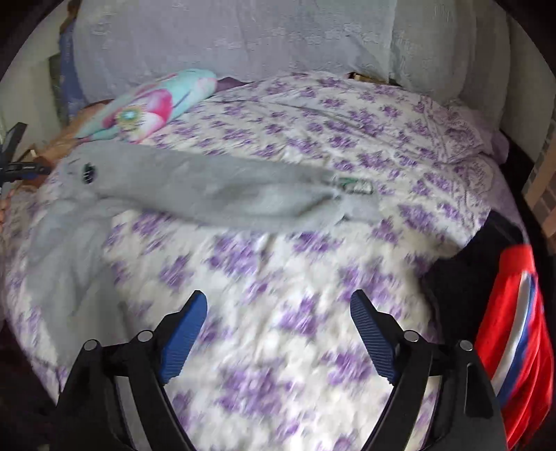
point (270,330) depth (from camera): 202mm
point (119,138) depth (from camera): 413mm
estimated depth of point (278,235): 278mm
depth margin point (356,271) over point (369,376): 77mm
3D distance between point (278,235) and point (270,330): 123mm
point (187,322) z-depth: 84mm
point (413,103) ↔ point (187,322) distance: 676mm
